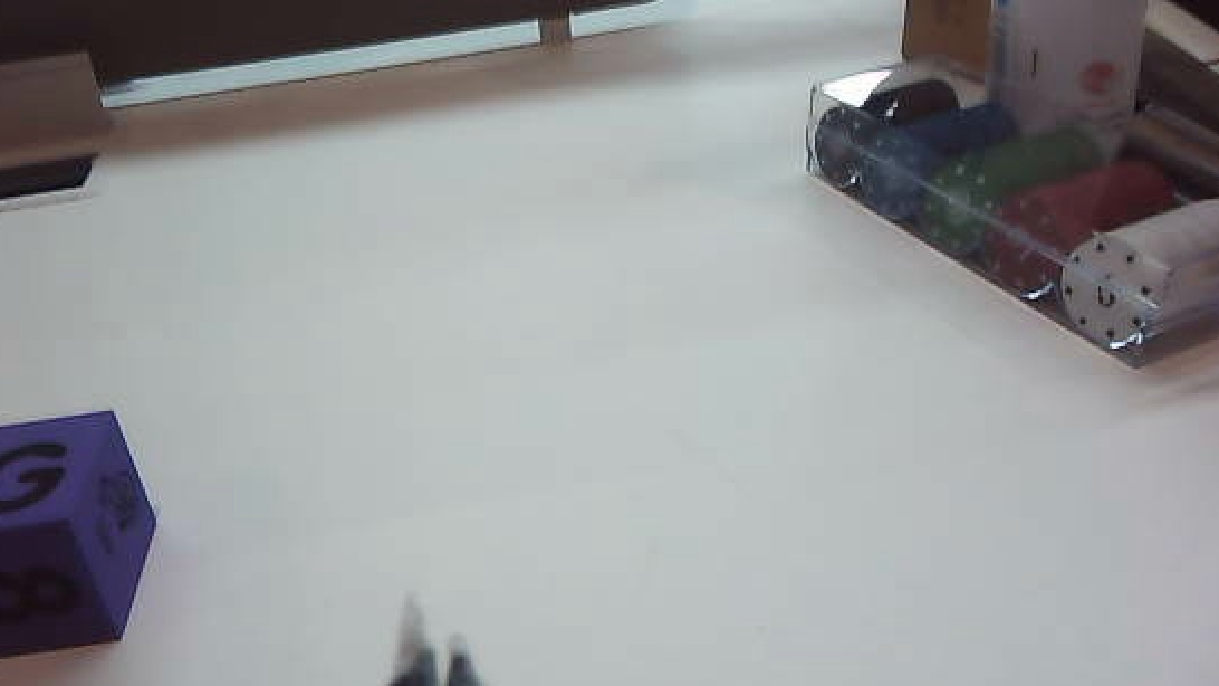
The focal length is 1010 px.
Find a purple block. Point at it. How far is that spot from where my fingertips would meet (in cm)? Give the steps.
Where the fingertips would meet: at (438, 678), depth ≈ 9.6 cm
Purple block: at (21, 544), depth ≈ 28.8 cm
Forward = object depth - fingertip depth = 28.8 - 9.6 = 19.2 cm
Right of the fingertips ≈ -13.6 cm
Down from the fingertips ≈ 3.7 cm
Straight-line distance = sqrt(forward^2 + right^2 + down^2) = sqrt(19.2^2 + (-13.6)^2 + 3.7^2) = 23.8 cm
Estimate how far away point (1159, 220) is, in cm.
38.6
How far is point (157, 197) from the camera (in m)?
0.593
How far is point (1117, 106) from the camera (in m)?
0.481
